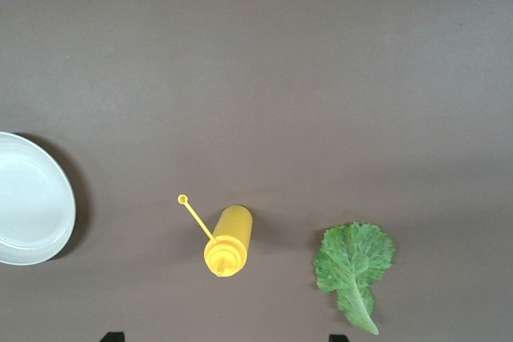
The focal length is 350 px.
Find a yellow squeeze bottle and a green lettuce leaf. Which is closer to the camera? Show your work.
Yellow squeeze bottle: pixel (226, 252), depth ≈ 36.5 cm
Green lettuce leaf: pixel (354, 255), depth ≈ 49.4 cm
Depths: 36.5 < 49.4
Answer: yellow squeeze bottle
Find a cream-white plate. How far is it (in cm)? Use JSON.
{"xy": [19, 194], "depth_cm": 51.2}
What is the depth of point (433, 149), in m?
0.47
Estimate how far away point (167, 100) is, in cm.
46.9
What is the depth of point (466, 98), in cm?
44.9
